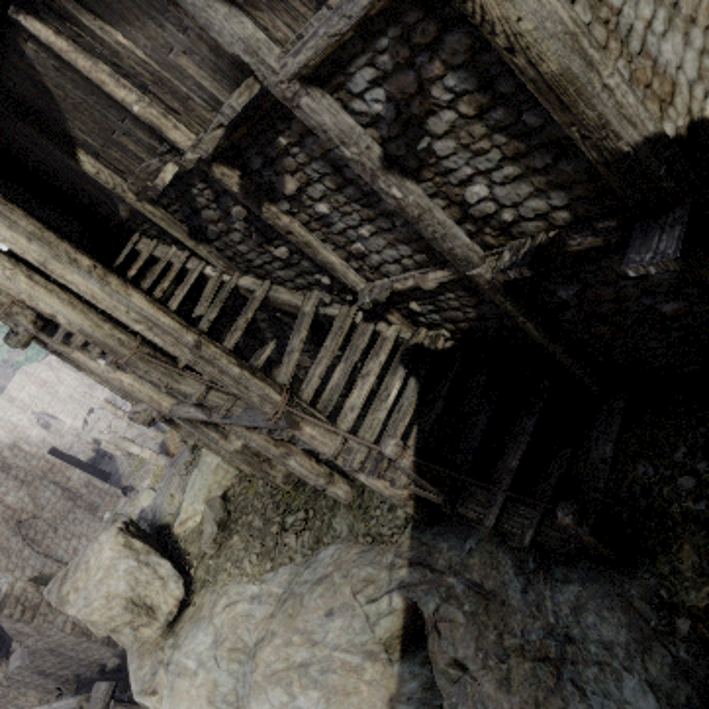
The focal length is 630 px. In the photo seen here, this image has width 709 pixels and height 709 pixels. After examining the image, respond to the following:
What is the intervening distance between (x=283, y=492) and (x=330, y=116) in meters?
9.16

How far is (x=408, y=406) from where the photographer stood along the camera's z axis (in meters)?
8.71

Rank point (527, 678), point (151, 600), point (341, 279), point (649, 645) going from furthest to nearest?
point (151, 600) > point (341, 279) > point (527, 678) > point (649, 645)

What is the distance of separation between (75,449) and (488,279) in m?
55.3

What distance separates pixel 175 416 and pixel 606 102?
9.75 m

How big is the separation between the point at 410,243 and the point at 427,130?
1947 millimetres

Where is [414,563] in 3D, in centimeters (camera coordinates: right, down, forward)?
(97, 320, 982)

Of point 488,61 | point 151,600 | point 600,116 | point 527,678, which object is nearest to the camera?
point 600,116

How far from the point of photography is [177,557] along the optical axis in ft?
53.6

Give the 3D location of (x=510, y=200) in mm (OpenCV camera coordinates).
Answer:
(1526, -1498, 5887)

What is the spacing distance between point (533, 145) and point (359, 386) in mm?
4798

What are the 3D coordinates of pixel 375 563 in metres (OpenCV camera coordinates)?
(0.39, 3.41, 10.53)

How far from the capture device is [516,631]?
7.69 metres

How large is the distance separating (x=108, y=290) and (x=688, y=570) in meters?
7.06

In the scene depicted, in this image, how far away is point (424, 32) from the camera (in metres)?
4.76

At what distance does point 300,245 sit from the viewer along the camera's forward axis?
28.4ft

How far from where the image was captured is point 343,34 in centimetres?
504

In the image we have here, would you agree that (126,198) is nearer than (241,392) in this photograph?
No

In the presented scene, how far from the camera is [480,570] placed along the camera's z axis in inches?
338

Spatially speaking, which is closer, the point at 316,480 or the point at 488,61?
the point at 488,61

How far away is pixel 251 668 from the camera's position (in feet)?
38.4

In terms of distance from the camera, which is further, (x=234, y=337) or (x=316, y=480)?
(x=316, y=480)

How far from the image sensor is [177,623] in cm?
1467
